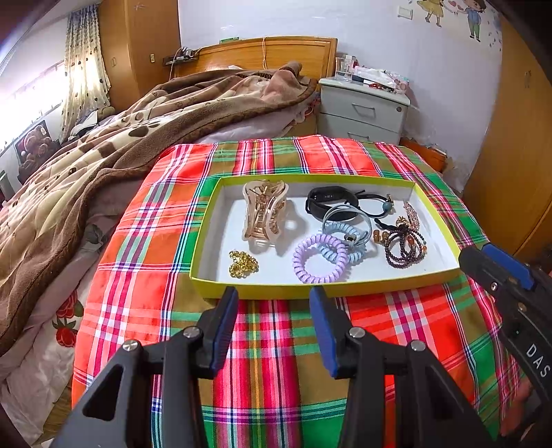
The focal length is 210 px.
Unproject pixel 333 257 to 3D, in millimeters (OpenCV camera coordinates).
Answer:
(60, 21, 204)

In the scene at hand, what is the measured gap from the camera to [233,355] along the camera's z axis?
0.502 feet

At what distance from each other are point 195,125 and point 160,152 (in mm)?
130

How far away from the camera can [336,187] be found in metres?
0.262

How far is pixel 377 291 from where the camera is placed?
17.2 cm

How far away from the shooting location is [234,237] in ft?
0.760

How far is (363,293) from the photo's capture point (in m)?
0.174

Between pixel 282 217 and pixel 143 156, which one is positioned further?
pixel 143 156

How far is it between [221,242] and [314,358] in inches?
5.97

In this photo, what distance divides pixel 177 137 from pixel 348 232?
484 mm

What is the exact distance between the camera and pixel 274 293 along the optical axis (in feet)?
0.563

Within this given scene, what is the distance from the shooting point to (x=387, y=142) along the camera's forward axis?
2.567 ft

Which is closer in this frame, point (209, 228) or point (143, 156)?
point (209, 228)

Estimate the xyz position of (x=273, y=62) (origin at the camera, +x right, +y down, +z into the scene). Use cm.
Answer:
(-0.1, -114.5, 104.6)

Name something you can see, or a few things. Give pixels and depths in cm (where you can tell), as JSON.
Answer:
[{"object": "gold chain", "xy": [243, 263]}, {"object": "brown blanket", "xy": [104, 145], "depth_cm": 56.2}, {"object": "black wristband", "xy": [327, 197], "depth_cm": 26.2}, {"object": "purple spiral hair tie", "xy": [321, 258]}, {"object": "blue spiral tie", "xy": [355, 256]}, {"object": "plaid cloth", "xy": [262, 345], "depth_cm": 15.9}]

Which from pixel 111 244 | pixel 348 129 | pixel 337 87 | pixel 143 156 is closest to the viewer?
pixel 111 244

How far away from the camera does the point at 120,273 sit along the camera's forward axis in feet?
0.648

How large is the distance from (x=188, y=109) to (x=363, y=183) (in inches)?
34.53
